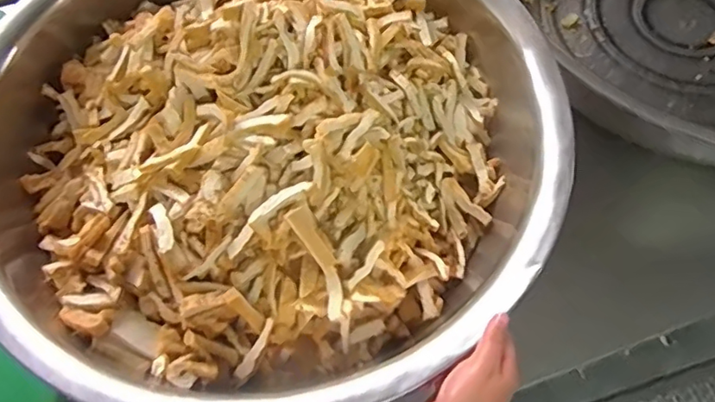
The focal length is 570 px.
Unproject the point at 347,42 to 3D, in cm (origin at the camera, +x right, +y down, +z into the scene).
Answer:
(-1.2, -17.4, 60.6)

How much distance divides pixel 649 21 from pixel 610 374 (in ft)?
3.150

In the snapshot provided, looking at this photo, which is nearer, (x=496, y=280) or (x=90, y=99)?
(x=496, y=280)

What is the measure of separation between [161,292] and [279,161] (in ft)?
0.570

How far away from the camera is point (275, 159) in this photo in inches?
22.80

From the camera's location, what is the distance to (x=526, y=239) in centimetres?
55.0

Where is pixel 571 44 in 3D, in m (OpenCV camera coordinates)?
(0.351, -0.260, 0.933)

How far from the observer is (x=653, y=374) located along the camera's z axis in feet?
4.914

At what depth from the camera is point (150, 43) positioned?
64.7cm

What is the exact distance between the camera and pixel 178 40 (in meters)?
0.632

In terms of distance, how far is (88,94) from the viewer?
2.292ft

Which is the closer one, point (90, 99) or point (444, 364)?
point (444, 364)

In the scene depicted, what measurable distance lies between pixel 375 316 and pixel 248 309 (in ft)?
0.447

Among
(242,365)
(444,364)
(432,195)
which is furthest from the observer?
(432,195)

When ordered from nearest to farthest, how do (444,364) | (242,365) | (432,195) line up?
(444,364) → (242,365) → (432,195)

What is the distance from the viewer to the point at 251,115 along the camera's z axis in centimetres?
58.6

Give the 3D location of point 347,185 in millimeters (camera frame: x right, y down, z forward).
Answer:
(-11, -16, 578)

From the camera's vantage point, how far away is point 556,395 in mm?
1511

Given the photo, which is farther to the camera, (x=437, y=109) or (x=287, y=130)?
(x=437, y=109)

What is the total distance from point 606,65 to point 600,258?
311 millimetres

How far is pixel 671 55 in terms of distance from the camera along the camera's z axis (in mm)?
909

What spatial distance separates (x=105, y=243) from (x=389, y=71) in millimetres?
369

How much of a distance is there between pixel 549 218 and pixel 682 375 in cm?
127.4
